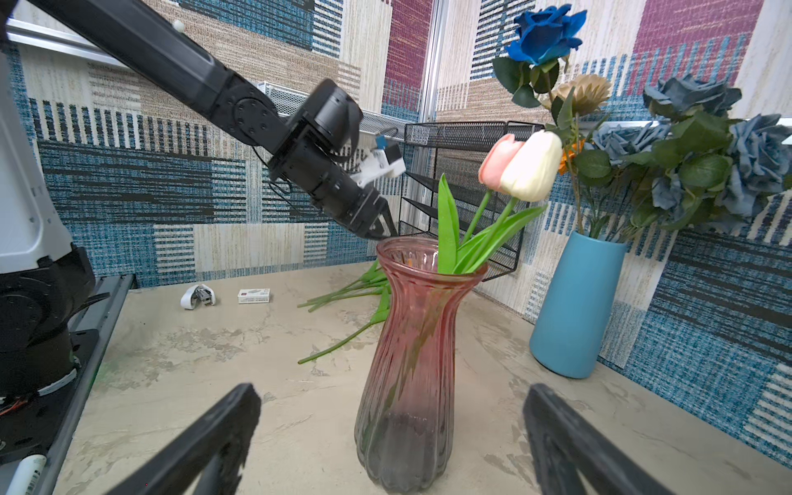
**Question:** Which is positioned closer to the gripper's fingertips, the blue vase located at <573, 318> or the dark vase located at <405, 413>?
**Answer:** dark vase

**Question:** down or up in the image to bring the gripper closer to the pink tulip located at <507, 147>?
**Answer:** up

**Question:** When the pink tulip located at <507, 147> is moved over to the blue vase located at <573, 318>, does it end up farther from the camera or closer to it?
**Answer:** farther

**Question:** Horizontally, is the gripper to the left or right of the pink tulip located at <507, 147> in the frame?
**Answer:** left

